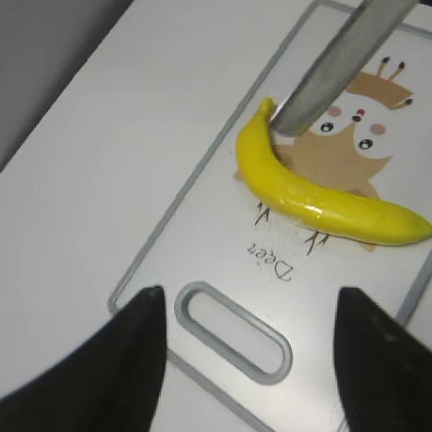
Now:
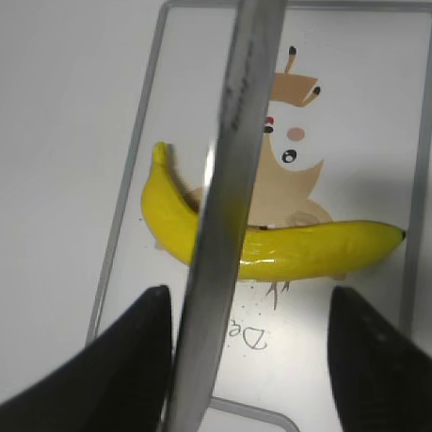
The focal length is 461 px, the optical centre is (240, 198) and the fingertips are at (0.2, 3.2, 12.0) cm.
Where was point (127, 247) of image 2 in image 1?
[213, 171]
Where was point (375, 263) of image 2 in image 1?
[402, 244]
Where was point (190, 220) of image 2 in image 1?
[271, 160]
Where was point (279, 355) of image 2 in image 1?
[298, 289]
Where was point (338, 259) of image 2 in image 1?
[373, 227]
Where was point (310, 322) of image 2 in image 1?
[332, 274]
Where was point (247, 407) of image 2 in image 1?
[258, 320]
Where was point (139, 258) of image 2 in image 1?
[218, 184]
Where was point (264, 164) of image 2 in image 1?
[342, 142]
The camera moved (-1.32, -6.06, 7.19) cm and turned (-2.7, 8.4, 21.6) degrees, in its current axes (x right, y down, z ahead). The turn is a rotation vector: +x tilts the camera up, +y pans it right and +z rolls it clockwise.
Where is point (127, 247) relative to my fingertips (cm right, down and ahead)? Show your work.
Same point in image 1: (213, 171)
Lens distortion: small
With the camera's turn undone = (213, 171) rotated by (2.7, -8.4, -21.6) degrees = (133, 174)
Shift in y = 174 - 247 = -73 px
Pixels from centre = 174 - 198 = -24 px
Depth = (focal length * move down - pixels from centre * move ahead) / shift = (461 * (-6.06) - (-24) * 7.19) / (-73) = (-2793.66 - (-172.56)) / (-73) = -2621.1 / (-73) = 35.9 cm
Right of the camera = (x - centre x) * depth / focal length = (127 - 240) * 35.9 / 461 = -8.8 cm
Down from the camera = (y - centre y) * depth / focal length = (247 - 198) * 35.9 / 461 = 3.8 cm
Offset = (right, down, depth) - fingertips = (-8.8, 3.8, 35.9) - (0.2, 3.2, 12.0) = (-9.0, 0.6, 23.9) cm
Between the fingers? no
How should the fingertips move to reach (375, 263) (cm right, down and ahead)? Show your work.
Same point in image 1: (402, 244)
Lens distortion: small
With the camera's turn undone = (402, 244) rotated by (2.7, -8.4, -21.6) degrees = (332, 173)
Shift in y = 173 - 263 = -90 px
Pixels from centre = 173 - 198 = -25 px
Depth = (focal length * move down - pixels from centre * move ahead) / shift = (461 * (-6.06) - (-25) * 7.19) / (-90) = (-2793.66 - (-179.75)) / (-90) = -2613.91 / (-90) = 29.0 cm
Right of the camera = (x - centre x) * depth / focal length = (375 - 240) * 29.0 / 461 = 8.5 cm
Down from the camera = (y - centre y) * depth / focal length = (263 - 198) * 29.0 / 461 = 4.1 cm
Offset = (right, down, depth) - fingertips = (8.5, 4.1, 29.0) - (0.2, 3.2, 12.0) = (8.3, 0.9, 17.0) cm
Between the fingers? no
